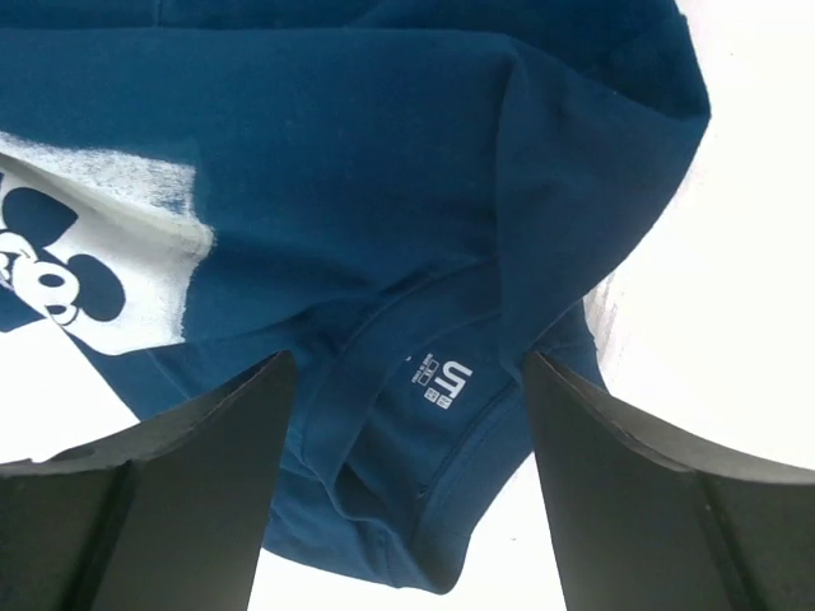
How much does the wrist need to advance for the fingertips to be even with the navy t-shirt @ (x=318, y=191) (cm)? Tell me briefly.

Looking down the gripper's axis, the fingertips are behind the navy t-shirt @ (x=318, y=191) by 5.7 cm.

In this wrist-cam shot, is the navy t-shirt @ (x=318, y=191) on the left or the right side of the fingers? Tell me briefly.

To reach the navy t-shirt @ (x=318, y=191), the hand has to go left.

